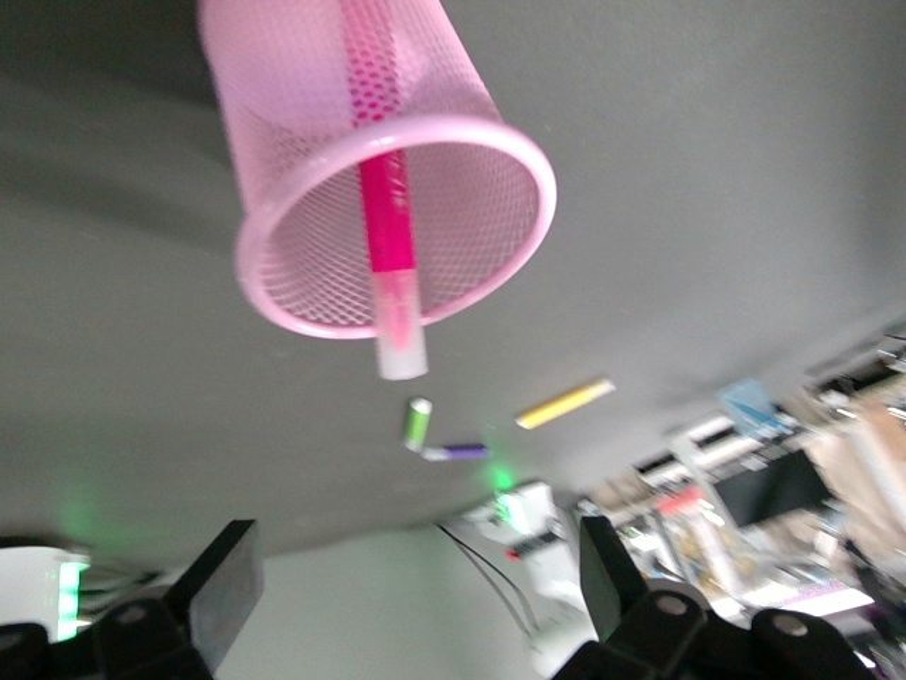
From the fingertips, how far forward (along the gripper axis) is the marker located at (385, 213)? Approx. 0.7 cm
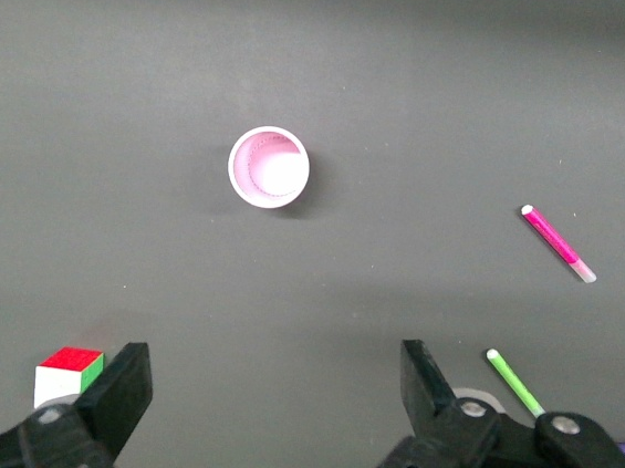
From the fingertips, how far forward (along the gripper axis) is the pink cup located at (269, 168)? Approx. 40.6 cm
